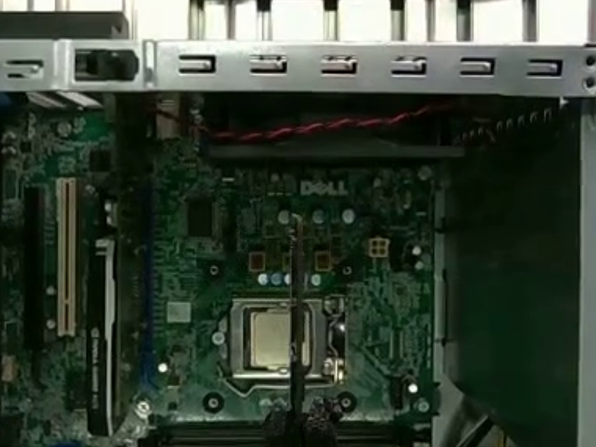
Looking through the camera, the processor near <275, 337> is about 34.8 cm away.
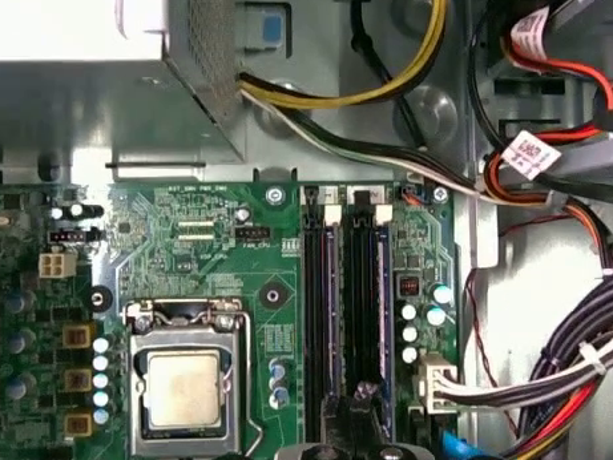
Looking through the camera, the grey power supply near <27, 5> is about 8.7 cm away.
